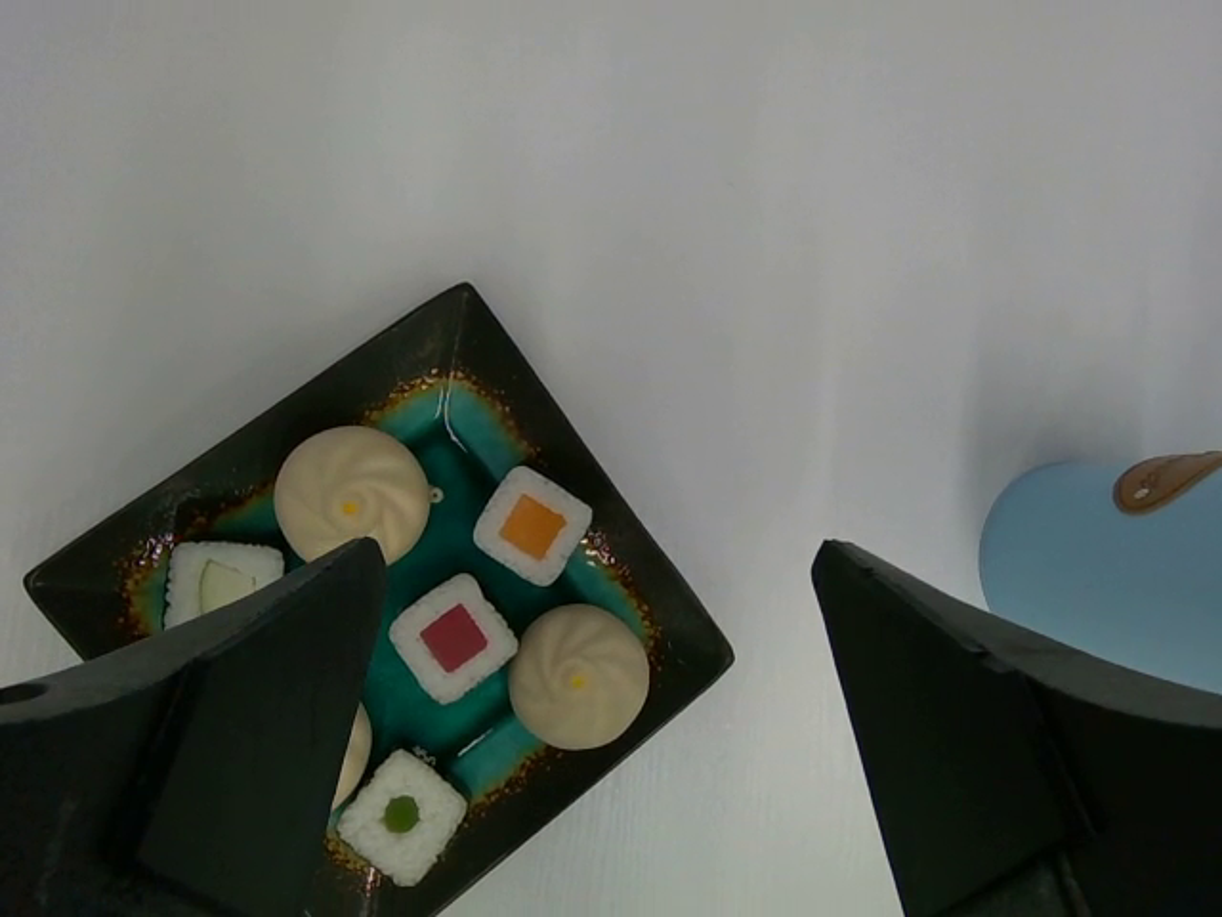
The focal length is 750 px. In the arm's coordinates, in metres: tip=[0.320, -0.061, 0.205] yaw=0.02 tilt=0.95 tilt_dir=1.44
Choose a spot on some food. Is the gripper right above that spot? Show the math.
Food: at (579, 673)
Where the gripper would land: (526, 538)
Error right in the image ≈ 0.021 m
Error up in the image ≈ -0.053 m
Image right, in the arm's axes = (cos(yaw), sin(yaw)) = (cos(0.02), sin(0.02)) = (1.000, 0.020)
Image up, in the arm's axes = (-sin(yaw), cos(yaw)) = (-0.020, 1.000)
Move = error right × image right + error up × image up = 0.021 × (1.000, 0.020) + (-0.053) × (-0.020, 1.000) = (0.022, -0.053) m
New position = tip + move = (0.320, -0.061) + (0.022, -0.053) = (0.342, -0.114) m
Distance to move = √(0.022² + (-0.053)²) = 0.057 m
Lined up (within 0.02 m)? 0.057 ≥ 0.02, so no
